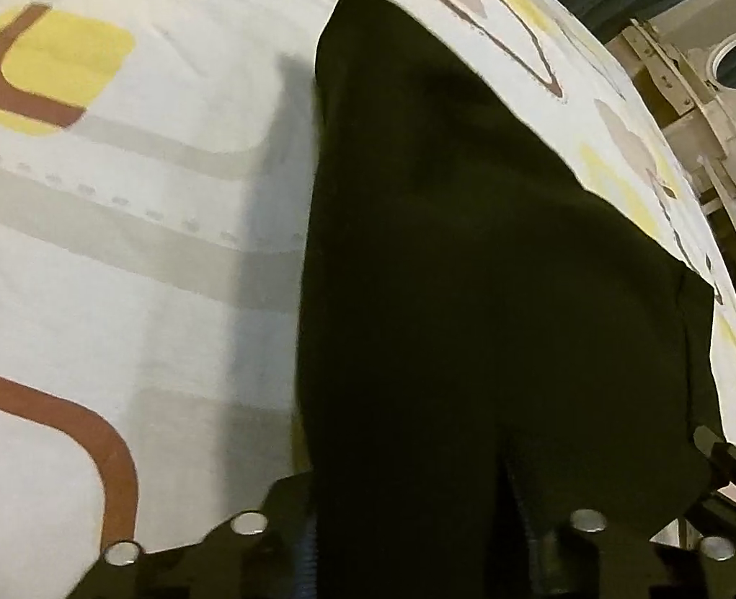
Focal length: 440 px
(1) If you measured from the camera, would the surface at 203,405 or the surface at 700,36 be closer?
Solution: surface at 203,405
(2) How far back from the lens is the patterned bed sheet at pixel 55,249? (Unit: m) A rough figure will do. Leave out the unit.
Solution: 0.11
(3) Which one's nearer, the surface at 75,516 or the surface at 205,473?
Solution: surface at 75,516
